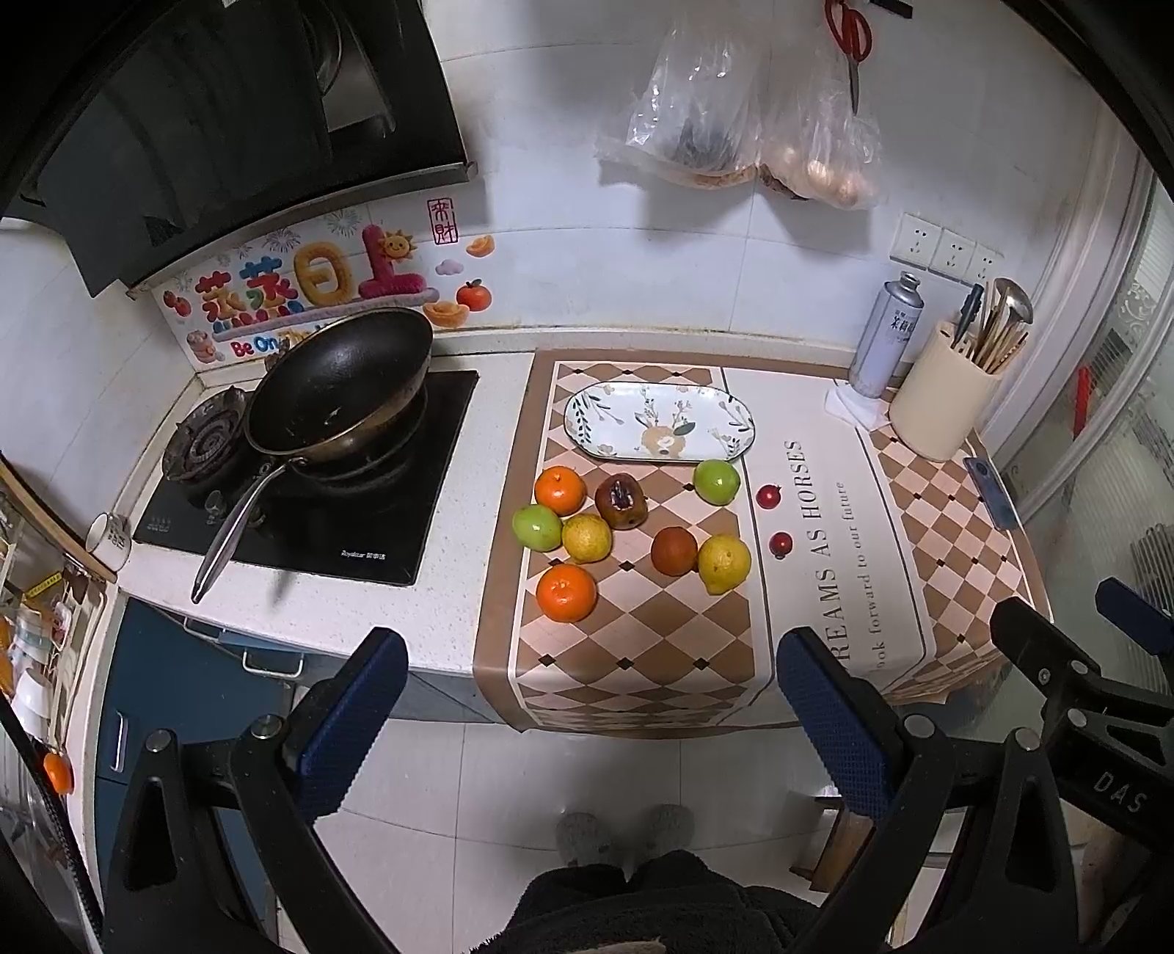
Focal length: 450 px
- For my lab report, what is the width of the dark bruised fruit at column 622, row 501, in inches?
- 2.2 in.
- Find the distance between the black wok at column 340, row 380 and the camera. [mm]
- 643 mm.
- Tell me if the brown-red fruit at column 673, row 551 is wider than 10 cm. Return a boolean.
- False
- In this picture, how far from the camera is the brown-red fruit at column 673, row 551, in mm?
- 489 mm.
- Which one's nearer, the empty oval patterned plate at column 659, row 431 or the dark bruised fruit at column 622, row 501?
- The dark bruised fruit.
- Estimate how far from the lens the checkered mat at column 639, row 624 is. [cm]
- 48.6 cm.
